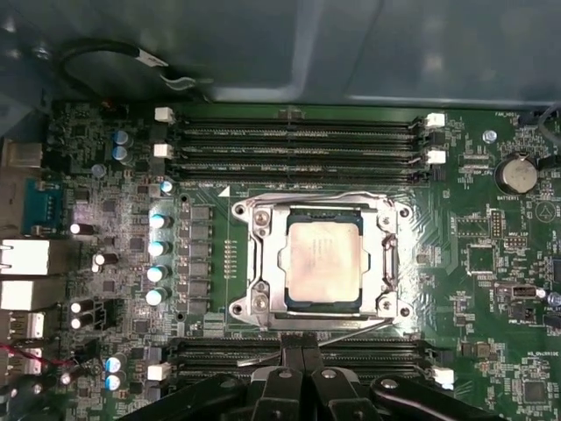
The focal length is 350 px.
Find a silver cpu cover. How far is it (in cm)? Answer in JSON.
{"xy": [322, 250], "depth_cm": 18.9}
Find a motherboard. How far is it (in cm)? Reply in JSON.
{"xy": [229, 225], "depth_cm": 19.7}
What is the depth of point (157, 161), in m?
0.18
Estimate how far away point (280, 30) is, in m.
0.14
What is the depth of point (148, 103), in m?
0.20
